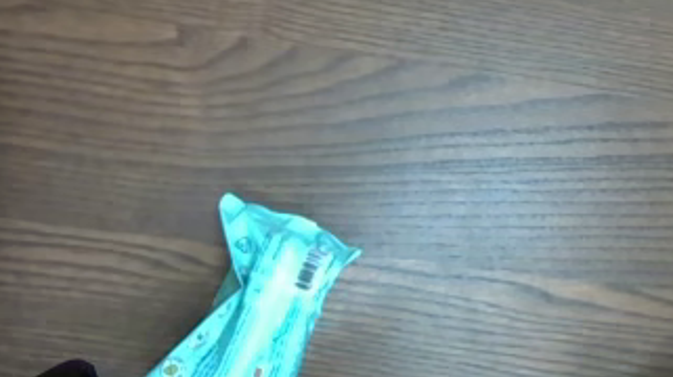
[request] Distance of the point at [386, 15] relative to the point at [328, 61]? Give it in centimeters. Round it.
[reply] roughly 5cm
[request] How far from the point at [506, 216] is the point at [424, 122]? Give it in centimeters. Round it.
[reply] roughly 8cm
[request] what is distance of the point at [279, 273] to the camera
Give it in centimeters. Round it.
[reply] roughly 36cm
